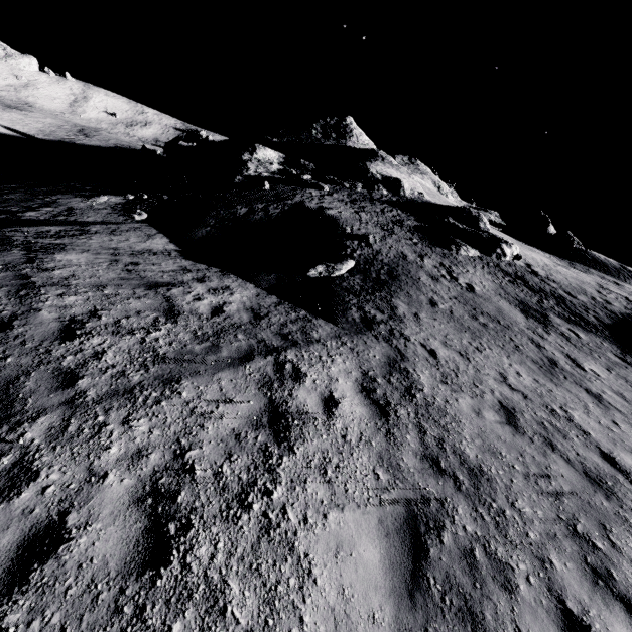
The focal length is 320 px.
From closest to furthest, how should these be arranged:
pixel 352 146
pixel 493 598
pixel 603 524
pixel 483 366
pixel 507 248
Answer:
pixel 493 598
pixel 603 524
pixel 483 366
pixel 507 248
pixel 352 146

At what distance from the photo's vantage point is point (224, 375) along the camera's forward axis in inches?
226

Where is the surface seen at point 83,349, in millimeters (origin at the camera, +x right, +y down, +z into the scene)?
(-3917, 559, 5466)

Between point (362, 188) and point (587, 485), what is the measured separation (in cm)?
2926

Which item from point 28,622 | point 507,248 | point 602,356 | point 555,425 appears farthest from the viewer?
point 507,248

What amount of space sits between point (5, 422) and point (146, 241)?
1146 centimetres

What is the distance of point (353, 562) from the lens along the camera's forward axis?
149 inches

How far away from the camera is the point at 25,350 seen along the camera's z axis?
202 inches

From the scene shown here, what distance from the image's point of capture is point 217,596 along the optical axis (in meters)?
3.14

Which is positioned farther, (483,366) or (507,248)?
(507,248)

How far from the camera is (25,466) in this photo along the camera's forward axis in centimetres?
363

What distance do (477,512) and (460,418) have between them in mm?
1999

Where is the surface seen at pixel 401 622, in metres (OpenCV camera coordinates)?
(0.92, 3.27, 3.42)

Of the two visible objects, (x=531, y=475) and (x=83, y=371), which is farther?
(x=531, y=475)

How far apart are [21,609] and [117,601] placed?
2.37 feet

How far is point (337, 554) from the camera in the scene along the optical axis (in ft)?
12.5

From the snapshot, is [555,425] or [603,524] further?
[555,425]

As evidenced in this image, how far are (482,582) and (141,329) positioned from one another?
6.86 m

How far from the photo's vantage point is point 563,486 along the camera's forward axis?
5.48 m

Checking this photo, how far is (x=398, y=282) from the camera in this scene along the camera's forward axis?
13.7 meters

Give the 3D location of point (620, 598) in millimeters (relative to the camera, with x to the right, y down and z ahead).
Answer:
(3893, 3605, 4071)

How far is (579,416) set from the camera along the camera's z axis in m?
7.69

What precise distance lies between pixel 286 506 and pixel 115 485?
2021 mm
